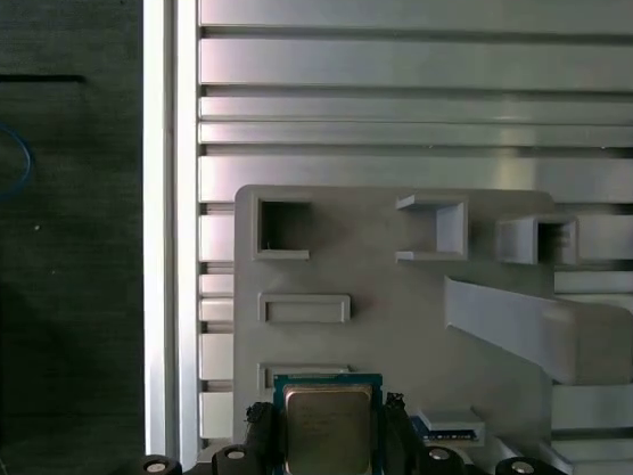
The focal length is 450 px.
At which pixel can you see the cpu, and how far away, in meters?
(328, 430), 0.152 meters

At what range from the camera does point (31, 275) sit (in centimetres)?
111.1

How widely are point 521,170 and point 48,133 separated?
1177 mm

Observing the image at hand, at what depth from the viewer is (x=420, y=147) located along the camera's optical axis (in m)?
0.315

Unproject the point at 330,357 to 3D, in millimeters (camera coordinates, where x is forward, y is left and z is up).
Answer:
(301, -9, -80)

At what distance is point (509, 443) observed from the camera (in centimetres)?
30.8

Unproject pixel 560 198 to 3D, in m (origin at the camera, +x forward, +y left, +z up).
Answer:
(0.321, -0.171, 0.027)

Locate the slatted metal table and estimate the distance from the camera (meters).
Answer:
[393,67], 0.313 meters

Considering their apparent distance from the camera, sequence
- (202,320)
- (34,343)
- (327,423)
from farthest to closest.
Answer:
(34,343)
(202,320)
(327,423)

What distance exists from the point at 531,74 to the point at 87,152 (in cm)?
109.7

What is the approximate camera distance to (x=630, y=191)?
12.80 inches

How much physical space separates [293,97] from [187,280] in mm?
144

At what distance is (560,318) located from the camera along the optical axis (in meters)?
0.173

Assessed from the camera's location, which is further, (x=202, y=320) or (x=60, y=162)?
(x=60, y=162)

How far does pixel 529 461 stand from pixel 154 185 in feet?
0.869

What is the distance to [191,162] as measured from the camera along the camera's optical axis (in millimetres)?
303

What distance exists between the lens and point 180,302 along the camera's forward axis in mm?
301

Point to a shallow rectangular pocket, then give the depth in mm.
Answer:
(304, 308), 291 mm

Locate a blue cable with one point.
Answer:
(30, 163)

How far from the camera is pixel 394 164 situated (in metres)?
0.312

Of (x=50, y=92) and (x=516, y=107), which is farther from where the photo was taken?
(x=50, y=92)

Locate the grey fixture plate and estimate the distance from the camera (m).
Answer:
(393, 329), 0.304 m
